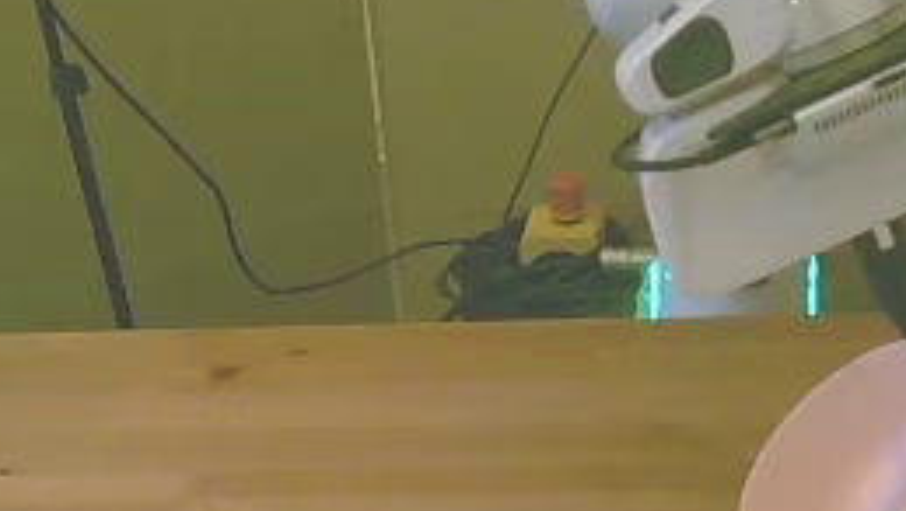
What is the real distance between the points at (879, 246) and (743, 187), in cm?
6.3
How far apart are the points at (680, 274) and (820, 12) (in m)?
0.115
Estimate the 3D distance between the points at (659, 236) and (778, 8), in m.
0.098
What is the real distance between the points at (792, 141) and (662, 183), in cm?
5.4
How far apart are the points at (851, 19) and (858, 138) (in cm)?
5.4
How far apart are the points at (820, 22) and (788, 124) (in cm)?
4.8
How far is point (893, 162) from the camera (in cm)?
54.4
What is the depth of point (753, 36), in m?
0.510
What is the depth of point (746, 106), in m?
0.527
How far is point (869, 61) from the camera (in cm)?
51.8
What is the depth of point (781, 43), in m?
0.509
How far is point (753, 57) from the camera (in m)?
0.514
